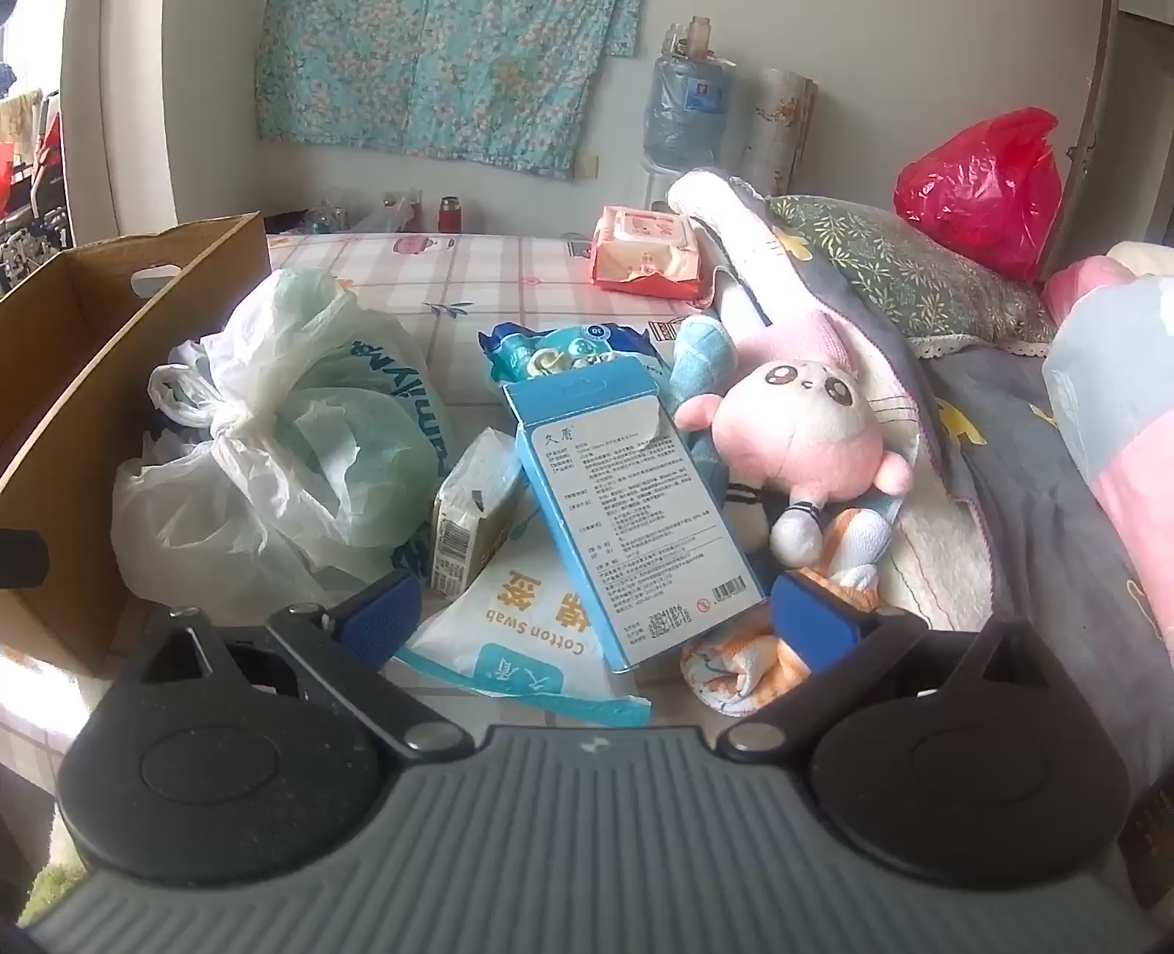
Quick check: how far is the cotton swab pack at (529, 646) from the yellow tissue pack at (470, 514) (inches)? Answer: about 2.4 in
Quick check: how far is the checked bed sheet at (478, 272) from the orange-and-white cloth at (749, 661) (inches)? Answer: about 19.8 in
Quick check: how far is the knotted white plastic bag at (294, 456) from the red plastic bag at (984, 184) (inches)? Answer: about 31.2 in
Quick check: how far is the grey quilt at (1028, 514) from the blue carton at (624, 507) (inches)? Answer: about 12.5 in
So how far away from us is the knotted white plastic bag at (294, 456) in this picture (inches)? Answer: about 9.0 in
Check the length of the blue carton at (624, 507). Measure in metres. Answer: about 0.130 m
